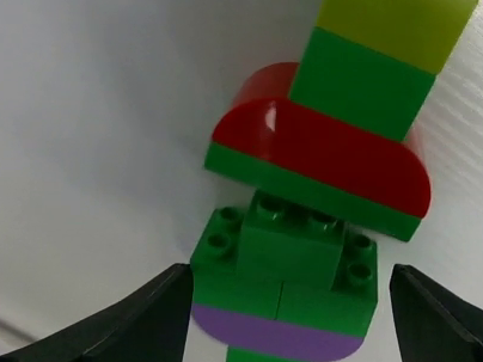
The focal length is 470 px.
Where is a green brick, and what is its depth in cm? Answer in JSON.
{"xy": [347, 81], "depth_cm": 11.3}
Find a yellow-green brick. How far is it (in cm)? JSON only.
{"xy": [384, 5], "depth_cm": 10.3}
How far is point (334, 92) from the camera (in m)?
0.115
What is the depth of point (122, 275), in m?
0.203
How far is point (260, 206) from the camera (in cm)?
14.4
